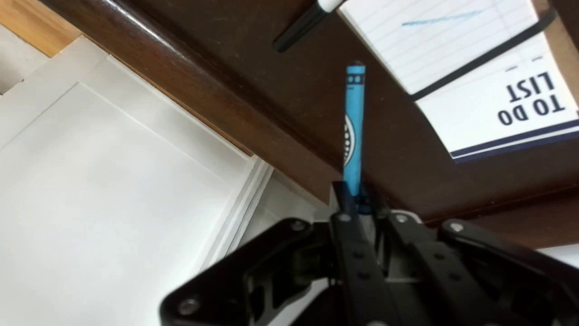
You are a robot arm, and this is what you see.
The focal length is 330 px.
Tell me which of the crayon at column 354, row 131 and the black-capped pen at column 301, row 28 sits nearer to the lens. crayon
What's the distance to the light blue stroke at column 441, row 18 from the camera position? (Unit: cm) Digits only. 16.8
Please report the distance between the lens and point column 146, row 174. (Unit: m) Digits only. 1.309
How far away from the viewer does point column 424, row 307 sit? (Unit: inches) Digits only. 3.4
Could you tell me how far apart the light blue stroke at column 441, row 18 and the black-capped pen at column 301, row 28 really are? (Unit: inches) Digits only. 3.1
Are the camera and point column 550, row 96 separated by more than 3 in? yes
